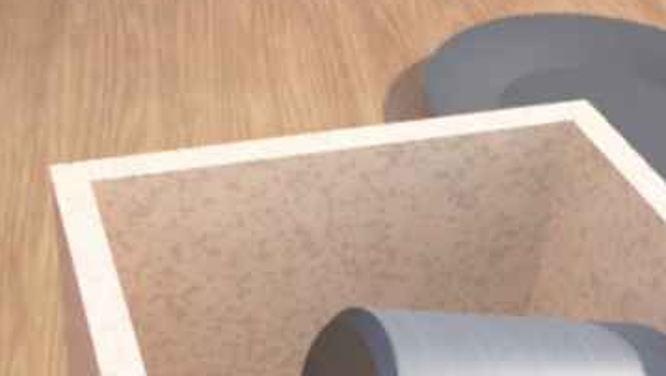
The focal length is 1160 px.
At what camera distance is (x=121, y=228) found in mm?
392

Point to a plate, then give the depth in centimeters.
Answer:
[631,86], 79.7 centimeters

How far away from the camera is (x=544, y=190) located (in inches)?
17.57

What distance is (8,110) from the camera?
724 millimetres

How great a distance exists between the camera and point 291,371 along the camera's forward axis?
1.504 ft

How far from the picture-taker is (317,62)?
802mm

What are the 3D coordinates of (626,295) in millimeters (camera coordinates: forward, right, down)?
(410, 103, 38)

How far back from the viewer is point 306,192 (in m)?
0.409

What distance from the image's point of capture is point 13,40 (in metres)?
0.799

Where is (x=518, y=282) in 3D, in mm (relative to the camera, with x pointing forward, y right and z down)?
(471, 75, 38)

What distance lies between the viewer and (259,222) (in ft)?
1.344
